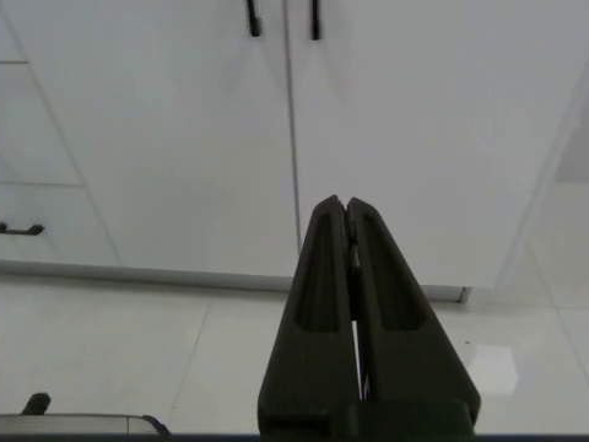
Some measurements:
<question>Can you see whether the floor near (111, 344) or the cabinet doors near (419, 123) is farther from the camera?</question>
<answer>floor</answer>
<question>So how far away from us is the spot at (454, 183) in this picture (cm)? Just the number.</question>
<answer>64.7</answer>
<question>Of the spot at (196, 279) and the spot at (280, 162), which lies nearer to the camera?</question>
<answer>spot at (280, 162)</answer>
